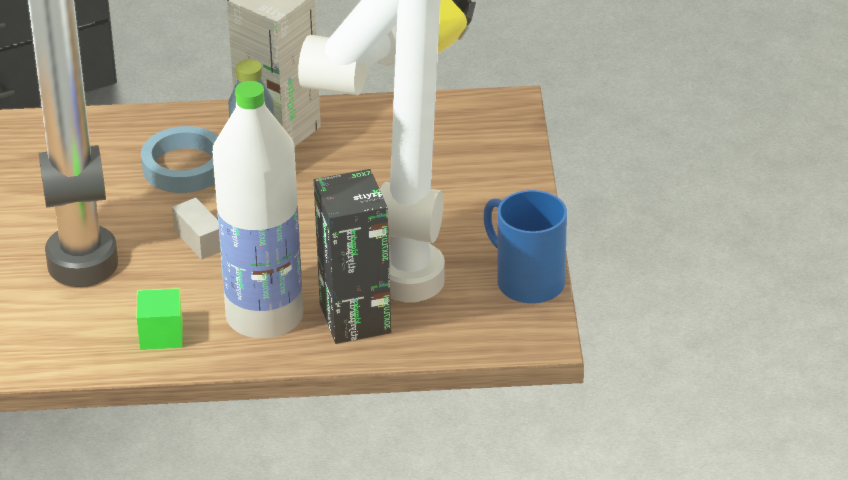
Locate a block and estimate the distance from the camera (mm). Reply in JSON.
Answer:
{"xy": [159, 319], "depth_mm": 2981}

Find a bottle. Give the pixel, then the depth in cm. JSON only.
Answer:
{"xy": [258, 219], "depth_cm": 291.3}

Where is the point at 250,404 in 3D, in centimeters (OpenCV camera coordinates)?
(-27.0, 25.6, 420.9)

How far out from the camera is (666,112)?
478.9 cm

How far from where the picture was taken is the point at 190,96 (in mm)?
4847

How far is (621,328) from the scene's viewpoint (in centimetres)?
433.7

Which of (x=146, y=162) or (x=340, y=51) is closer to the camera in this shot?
(x=340, y=51)

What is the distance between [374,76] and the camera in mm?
4887

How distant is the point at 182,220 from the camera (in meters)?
3.136

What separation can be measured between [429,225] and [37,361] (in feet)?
1.509

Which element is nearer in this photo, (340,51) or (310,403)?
(340,51)

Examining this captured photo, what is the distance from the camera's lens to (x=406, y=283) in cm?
304.1

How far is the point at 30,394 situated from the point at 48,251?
0.204m

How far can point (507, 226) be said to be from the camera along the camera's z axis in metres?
3.005

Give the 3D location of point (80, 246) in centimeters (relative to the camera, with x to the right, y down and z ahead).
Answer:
(-39.1, 0.7, 307.3)

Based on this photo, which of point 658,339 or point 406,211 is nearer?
point 406,211

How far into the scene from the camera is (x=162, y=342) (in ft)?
9.849

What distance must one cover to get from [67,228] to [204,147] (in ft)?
0.929

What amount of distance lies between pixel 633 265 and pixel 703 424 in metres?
0.395
